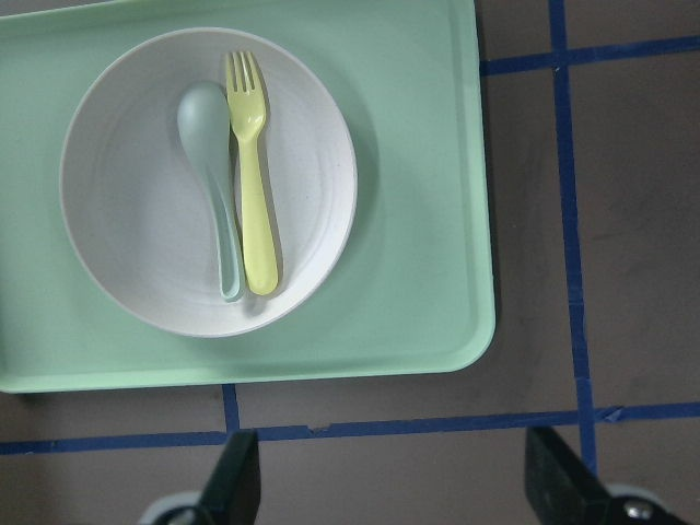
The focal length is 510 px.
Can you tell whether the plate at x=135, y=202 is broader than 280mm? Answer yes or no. No
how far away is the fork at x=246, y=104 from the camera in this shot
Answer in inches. I'd say 13.3in.
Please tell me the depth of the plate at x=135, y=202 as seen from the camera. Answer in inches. I'd estimate 14.0in.
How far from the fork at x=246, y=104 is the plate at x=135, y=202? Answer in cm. I'd say 10.5cm.
